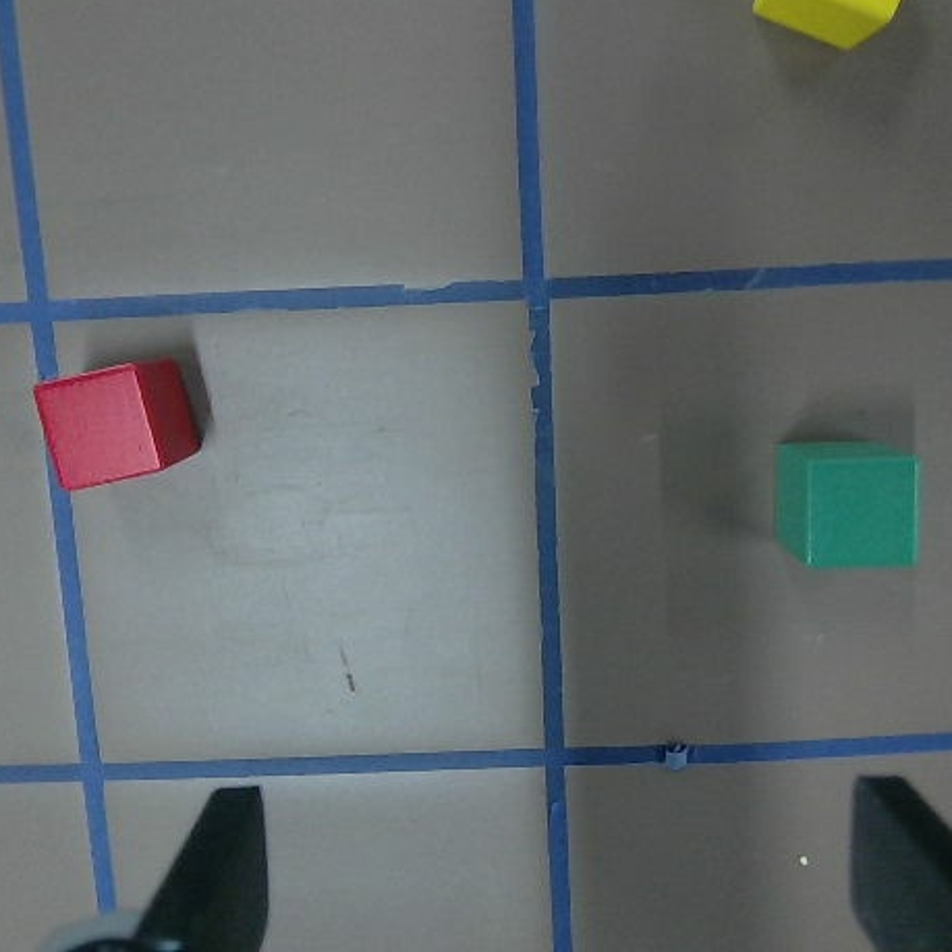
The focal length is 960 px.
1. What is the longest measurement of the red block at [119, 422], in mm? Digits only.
67
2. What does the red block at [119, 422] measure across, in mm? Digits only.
47
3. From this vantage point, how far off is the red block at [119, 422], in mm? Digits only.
419
